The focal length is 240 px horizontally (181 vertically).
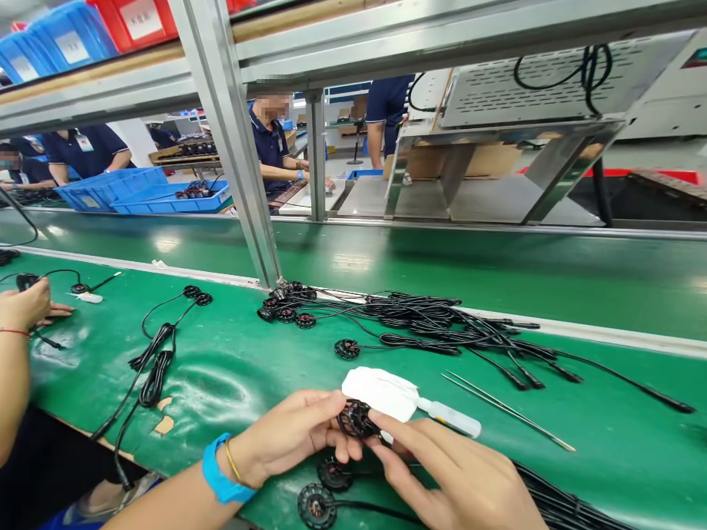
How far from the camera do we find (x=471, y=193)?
1.149 m

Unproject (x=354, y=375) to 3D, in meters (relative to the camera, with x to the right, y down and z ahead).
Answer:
(-0.001, 0.214, 0.370)

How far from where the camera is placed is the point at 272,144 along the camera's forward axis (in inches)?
46.84

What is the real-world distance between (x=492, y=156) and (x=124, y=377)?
5.222 ft

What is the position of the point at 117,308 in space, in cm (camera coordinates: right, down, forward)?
(-54.5, 13.8, 43.4)

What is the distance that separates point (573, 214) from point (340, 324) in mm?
849

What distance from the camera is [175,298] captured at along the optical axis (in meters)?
0.473

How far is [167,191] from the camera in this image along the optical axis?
116.7cm

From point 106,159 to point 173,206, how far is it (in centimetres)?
88.4

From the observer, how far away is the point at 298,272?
24.85 inches

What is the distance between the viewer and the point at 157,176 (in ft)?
3.719

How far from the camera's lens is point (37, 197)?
3.663ft

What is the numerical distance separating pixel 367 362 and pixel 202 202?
1014 millimetres

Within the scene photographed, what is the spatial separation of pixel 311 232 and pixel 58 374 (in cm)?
76.2

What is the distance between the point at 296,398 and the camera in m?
0.262

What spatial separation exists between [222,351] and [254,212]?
0.328 meters

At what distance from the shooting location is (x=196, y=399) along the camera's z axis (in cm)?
30.5

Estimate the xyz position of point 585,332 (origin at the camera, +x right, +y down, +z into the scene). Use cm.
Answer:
(35.2, 14.4, 52.1)
